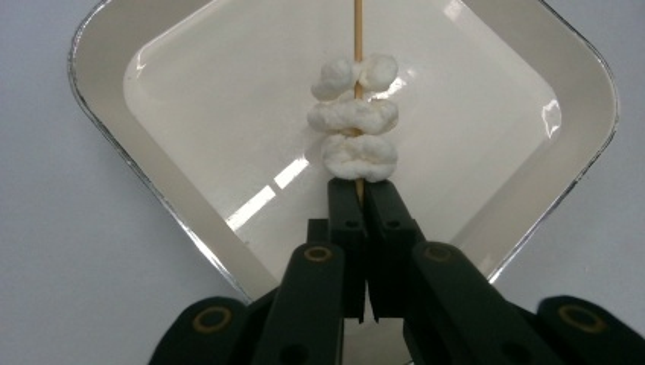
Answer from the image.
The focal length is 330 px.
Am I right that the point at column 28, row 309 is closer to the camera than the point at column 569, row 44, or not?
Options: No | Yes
Yes
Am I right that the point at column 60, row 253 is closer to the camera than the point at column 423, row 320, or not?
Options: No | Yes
No
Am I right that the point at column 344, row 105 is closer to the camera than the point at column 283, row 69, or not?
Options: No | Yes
Yes
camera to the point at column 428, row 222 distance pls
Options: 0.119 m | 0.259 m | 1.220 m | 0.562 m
0.119 m
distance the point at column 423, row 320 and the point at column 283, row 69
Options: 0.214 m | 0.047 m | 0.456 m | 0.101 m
0.101 m
